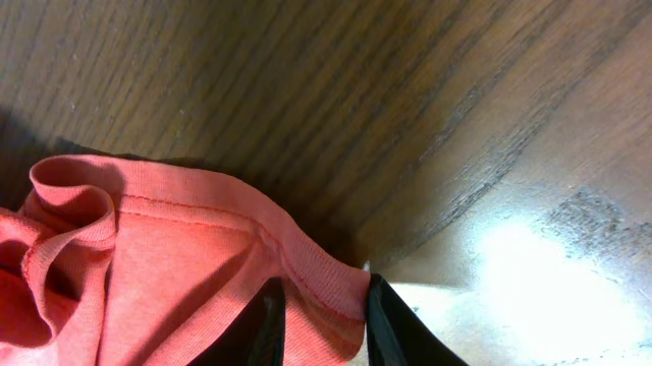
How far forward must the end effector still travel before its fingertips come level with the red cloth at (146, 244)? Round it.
Roughly 0.02 metres.
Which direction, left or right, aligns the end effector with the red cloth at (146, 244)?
Left, I think.
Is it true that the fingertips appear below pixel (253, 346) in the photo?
No.
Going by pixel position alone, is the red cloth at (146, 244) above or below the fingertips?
In the camera image, the red cloth at (146, 244) is above the fingertips.
